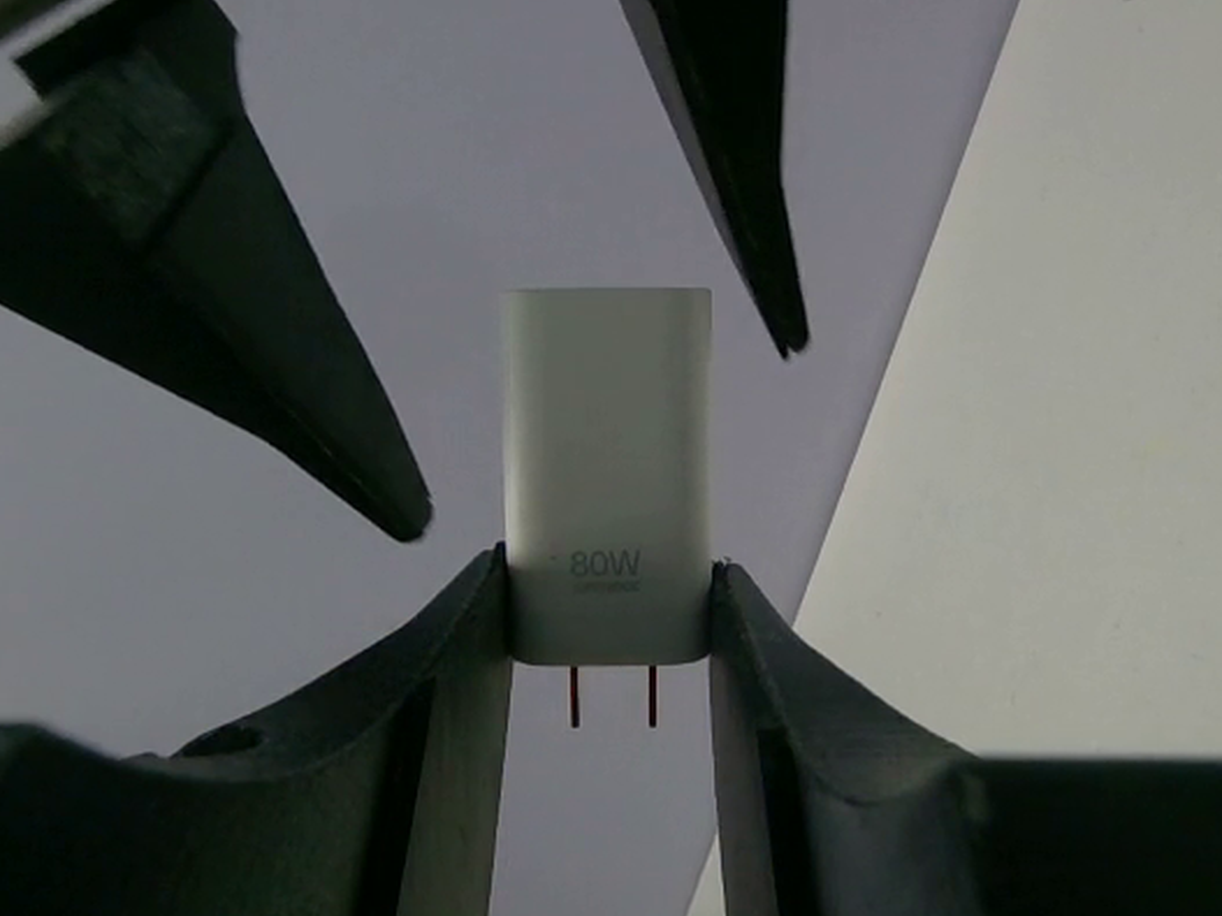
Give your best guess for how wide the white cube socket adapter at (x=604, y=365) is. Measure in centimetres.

2.9 centimetres.

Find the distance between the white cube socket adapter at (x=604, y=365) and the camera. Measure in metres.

0.129 metres.

